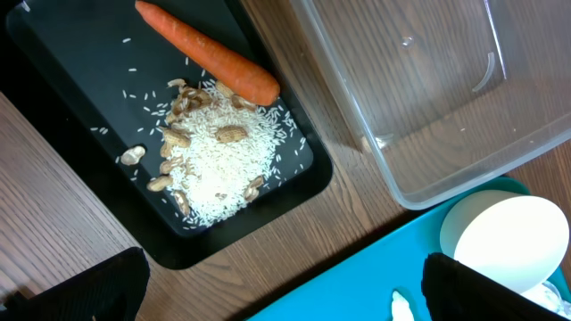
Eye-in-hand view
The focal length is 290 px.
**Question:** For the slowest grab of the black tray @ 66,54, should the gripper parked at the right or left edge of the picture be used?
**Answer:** right

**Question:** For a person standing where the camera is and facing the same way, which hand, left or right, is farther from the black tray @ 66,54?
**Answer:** right

